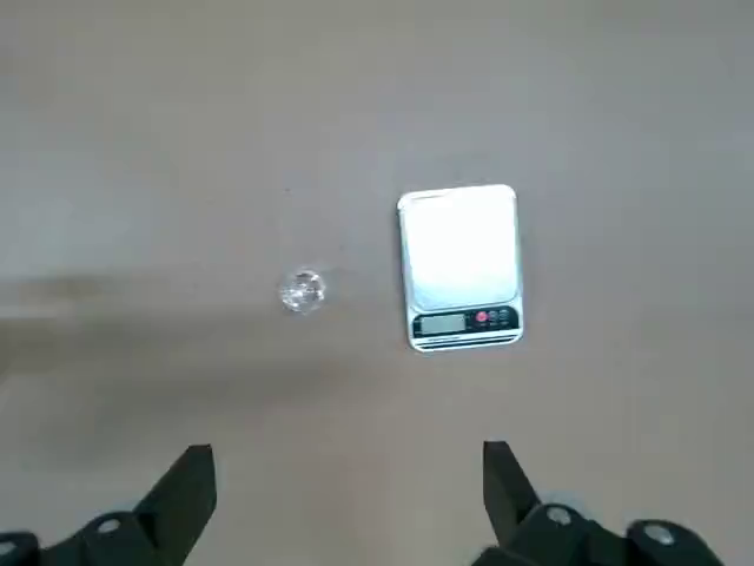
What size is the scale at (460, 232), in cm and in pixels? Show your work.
Actual span ≈ 20.3 cm
Edge pixels: (455, 187), (467, 347)
Span in pixels = sqrt((467 - 455)^2 + (347 - 187)^2) = 160 px
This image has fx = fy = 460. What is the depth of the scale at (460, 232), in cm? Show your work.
Depth = focal length * actual span / span in pixels = 460 * 20.3 / 160 = 58.4 cm
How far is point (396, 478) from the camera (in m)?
0.622
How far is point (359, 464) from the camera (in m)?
0.619
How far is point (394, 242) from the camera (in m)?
0.592
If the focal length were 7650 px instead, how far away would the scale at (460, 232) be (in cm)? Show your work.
Depth = focal length * actual span / span in pixels = 7650 * 20.3 / 160 = 970.6 cm
